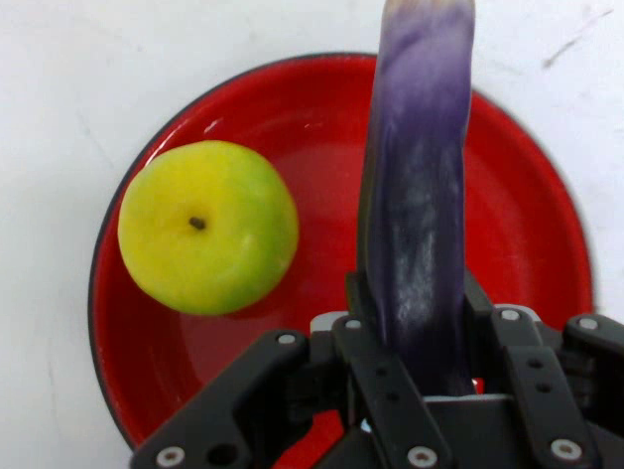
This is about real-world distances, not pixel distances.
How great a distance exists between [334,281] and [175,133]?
10.9cm

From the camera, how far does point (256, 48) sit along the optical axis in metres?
0.335

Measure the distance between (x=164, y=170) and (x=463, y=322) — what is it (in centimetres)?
15.0

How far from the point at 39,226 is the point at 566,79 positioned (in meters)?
0.294

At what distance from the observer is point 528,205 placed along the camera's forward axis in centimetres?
30.0

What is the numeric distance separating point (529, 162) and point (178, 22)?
0.673 feet

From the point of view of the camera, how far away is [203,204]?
0.830ft

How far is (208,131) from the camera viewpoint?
301 mm

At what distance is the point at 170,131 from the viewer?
29.1 centimetres

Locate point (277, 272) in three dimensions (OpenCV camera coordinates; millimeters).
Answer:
(-16, 17, 268)

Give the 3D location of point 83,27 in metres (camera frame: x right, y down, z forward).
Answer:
(-0.129, -0.117, 0.343)

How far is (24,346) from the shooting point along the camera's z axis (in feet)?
1.040

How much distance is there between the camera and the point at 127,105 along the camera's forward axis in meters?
0.333

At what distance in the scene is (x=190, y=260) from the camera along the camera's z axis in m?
0.250

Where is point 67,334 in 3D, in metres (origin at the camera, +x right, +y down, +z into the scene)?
(-0.128, 0.052, 0.317)

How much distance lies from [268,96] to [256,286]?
101mm

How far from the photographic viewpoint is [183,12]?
34.1cm

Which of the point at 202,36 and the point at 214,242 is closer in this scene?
the point at 214,242

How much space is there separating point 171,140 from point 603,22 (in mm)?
239

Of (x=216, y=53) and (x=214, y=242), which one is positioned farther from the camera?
(x=216, y=53)
